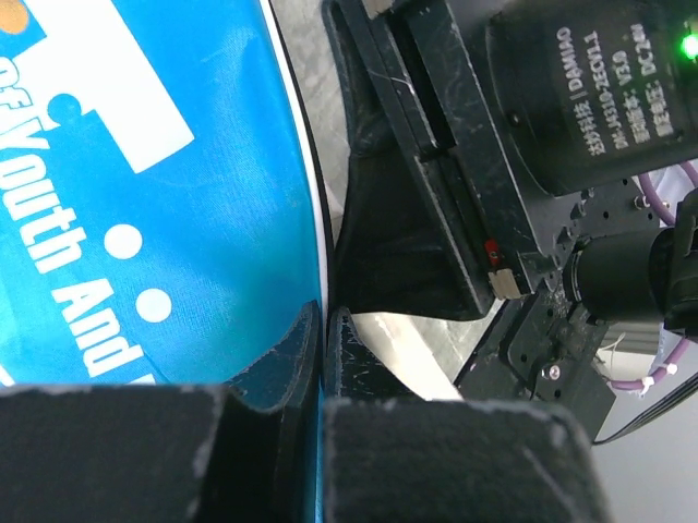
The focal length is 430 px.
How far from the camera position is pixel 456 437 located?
32 mm

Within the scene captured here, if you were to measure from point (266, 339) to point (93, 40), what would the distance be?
12.7 cm

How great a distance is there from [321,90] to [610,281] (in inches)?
8.89

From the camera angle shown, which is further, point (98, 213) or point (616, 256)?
point (616, 256)

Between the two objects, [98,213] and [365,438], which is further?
[98,213]

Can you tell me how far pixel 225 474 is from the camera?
3.8 cm

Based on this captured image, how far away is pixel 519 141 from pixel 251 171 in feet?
0.309

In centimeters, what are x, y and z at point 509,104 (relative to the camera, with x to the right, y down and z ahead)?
(4.0, -3.9, 10.4)

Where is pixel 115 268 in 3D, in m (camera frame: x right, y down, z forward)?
(-0.087, 0.002, 0.158)

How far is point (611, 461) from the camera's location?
0.321 meters

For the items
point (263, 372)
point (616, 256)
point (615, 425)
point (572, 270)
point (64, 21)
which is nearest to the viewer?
point (263, 372)

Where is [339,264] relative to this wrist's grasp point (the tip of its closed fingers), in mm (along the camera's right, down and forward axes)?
(3, -18, 21)

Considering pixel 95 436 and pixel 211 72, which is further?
pixel 211 72

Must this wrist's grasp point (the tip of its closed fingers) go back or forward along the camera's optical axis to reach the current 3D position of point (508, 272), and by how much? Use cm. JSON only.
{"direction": "back", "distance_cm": 3.1}

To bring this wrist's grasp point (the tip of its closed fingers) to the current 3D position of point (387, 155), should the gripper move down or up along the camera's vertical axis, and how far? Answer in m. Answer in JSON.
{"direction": "up", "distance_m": 0.052}

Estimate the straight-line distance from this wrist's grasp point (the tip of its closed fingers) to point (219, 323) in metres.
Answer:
0.044

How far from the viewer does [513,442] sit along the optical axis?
32mm

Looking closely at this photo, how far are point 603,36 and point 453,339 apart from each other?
0.212 meters

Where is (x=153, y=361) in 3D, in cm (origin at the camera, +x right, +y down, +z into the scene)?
(-7.3, 3.6, 15.8)

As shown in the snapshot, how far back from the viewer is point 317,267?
0.150 m

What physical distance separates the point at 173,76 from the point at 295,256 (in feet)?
0.264

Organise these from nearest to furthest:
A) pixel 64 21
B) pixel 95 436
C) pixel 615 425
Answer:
pixel 95 436
pixel 64 21
pixel 615 425

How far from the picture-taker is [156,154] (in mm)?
158

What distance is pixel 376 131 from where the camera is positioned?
0.411ft

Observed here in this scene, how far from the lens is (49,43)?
153 mm

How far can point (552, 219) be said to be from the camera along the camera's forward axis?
0.116m

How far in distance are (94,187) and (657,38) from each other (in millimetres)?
173
